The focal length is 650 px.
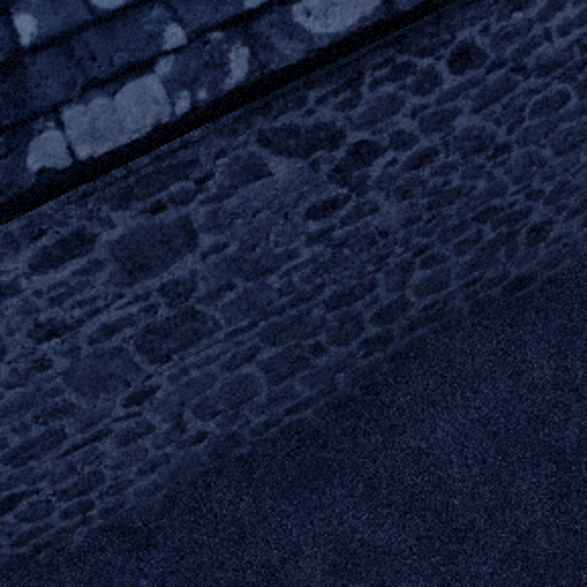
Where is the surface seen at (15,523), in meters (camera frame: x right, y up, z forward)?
(-1.79, -1.44, 4.71)

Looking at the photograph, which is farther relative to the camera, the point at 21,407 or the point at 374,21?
the point at 21,407

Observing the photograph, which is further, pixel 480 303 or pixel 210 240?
pixel 480 303

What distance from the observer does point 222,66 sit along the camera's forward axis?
314 cm

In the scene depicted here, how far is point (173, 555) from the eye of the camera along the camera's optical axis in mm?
4682

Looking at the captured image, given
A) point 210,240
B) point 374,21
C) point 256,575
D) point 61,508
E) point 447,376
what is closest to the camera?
point 374,21

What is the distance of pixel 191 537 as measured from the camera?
4.68 meters

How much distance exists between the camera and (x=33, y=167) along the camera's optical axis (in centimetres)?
317

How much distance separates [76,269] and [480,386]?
2720 mm

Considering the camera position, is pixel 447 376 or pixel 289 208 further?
pixel 447 376

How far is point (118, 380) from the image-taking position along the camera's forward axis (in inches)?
168

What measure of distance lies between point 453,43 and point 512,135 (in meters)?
0.80

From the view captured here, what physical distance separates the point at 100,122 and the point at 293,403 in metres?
2.48

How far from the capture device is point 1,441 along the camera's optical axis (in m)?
4.29

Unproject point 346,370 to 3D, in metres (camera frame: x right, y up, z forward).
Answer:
(0.40, -0.52, 4.79)

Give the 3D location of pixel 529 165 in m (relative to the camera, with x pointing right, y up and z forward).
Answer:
(1.59, 0.87, 4.17)

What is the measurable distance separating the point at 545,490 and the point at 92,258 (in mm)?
2875

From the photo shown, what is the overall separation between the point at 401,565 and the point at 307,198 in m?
2.12

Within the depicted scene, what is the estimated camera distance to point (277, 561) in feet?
13.9

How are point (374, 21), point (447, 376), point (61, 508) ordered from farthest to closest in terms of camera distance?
point (61, 508) → point (447, 376) → point (374, 21)

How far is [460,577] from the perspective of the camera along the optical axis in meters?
3.59

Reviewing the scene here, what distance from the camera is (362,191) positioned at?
3.94 metres

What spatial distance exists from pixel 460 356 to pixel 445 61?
6.98 ft
